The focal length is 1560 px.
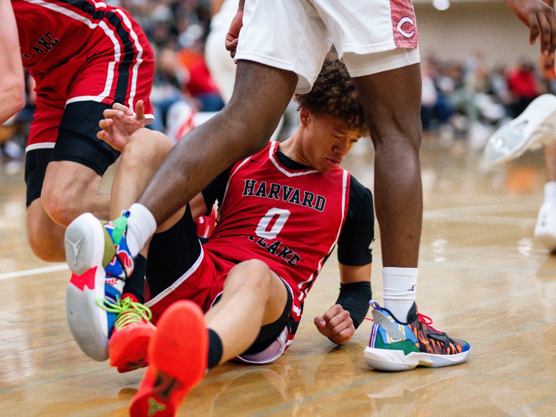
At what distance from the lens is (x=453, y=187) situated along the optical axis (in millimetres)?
14277

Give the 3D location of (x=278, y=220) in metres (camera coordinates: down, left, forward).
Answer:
(0.04, 0.00, 4.60)

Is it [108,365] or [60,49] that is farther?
[60,49]

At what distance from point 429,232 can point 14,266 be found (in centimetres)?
277

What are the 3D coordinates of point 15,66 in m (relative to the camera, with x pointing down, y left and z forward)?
(-0.39, 0.73, 4.29)

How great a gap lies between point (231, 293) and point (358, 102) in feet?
3.98

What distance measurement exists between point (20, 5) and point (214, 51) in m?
5.59

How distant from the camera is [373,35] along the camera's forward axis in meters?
3.98

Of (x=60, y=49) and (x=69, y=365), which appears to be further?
(x=60, y=49)

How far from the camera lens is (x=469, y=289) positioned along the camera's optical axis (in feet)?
20.3

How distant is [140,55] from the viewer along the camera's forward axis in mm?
5918

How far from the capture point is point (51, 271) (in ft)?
23.5

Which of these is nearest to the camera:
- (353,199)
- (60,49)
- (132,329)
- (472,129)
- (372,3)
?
(132,329)

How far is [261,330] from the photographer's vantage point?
13.1 ft

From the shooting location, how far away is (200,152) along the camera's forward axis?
150 inches

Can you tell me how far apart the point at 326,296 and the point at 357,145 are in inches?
931

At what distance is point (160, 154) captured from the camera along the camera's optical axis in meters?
4.07

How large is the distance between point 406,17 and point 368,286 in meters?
1.08

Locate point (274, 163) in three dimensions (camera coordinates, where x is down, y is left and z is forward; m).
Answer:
(-0.14, 0.01, 4.79)

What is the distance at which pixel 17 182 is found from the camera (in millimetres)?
16653

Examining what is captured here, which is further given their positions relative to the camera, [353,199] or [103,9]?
[103,9]

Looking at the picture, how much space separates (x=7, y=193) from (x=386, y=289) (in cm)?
1059

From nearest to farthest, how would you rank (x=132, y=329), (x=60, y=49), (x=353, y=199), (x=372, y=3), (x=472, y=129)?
(x=132, y=329) < (x=372, y=3) < (x=353, y=199) < (x=60, y=49) < (x=472, y=129)
